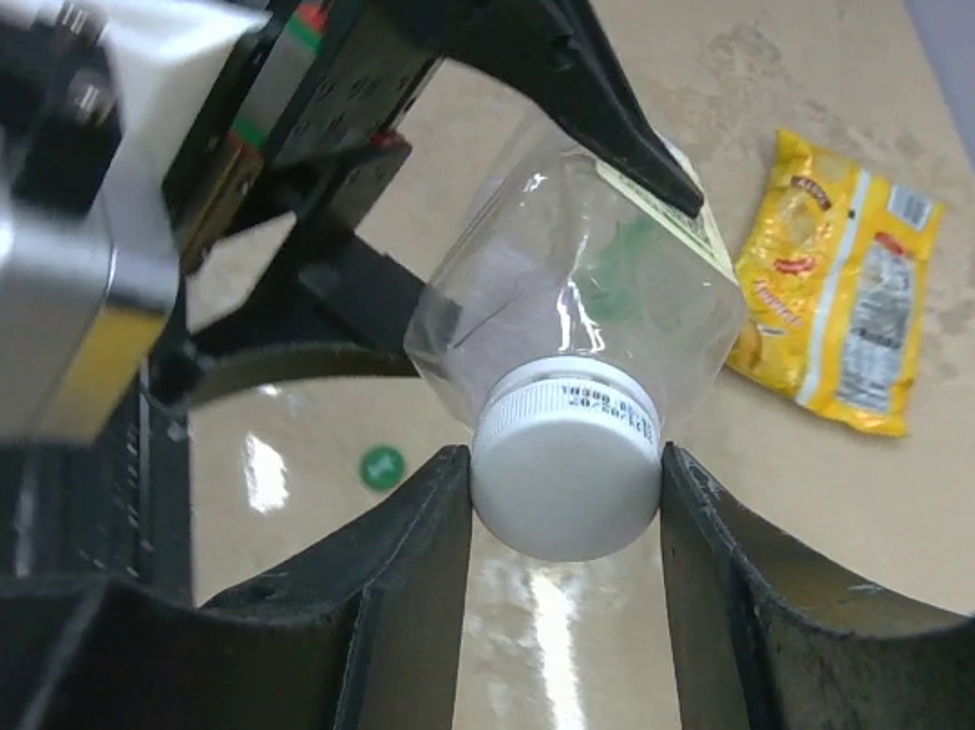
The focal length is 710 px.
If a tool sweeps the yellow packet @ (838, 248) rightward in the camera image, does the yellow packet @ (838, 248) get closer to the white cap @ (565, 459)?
no

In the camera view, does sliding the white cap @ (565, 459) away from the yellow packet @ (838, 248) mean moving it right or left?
left

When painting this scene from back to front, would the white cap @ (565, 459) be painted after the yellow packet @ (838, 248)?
yes

